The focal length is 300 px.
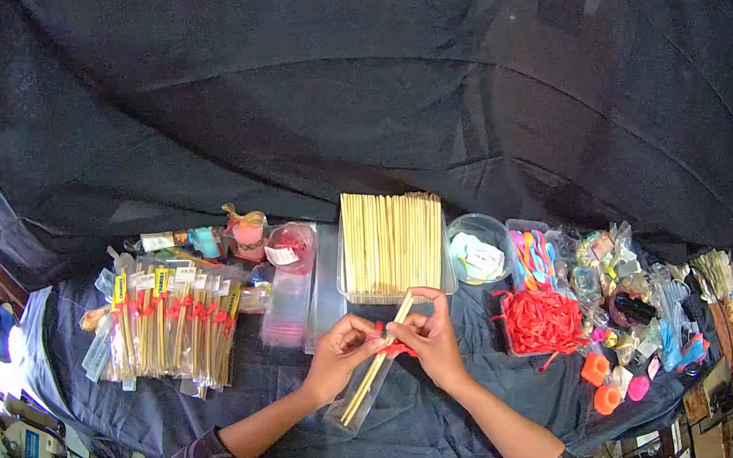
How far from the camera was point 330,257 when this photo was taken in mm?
552

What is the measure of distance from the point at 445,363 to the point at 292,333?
250 mm

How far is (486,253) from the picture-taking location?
535 mm

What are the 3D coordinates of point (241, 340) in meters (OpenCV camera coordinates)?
(-0.203, 0.178, 0.420)

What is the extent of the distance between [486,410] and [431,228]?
1.087 ft

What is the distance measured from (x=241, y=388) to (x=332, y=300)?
22.0 centimetres

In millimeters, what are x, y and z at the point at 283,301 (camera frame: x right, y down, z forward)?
(-141, 123, 480)

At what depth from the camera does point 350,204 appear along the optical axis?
1.762ft

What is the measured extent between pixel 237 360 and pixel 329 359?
0.181 meters

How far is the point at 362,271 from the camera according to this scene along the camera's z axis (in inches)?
19.87

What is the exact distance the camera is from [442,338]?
1.101 feet

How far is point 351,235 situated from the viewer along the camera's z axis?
0.521m

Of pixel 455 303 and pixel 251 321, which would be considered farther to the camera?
pixel 455 303

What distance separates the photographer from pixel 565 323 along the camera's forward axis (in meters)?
0.411

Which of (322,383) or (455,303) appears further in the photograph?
(455,303)

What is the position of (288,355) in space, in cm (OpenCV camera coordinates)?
(-12.3, 19.8, 42.0)

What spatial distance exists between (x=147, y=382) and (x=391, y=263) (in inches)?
19.09

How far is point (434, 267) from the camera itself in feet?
1.686

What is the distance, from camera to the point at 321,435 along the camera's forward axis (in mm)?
321

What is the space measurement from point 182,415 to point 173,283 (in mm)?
231

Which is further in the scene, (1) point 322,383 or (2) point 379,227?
(2) point 379,227
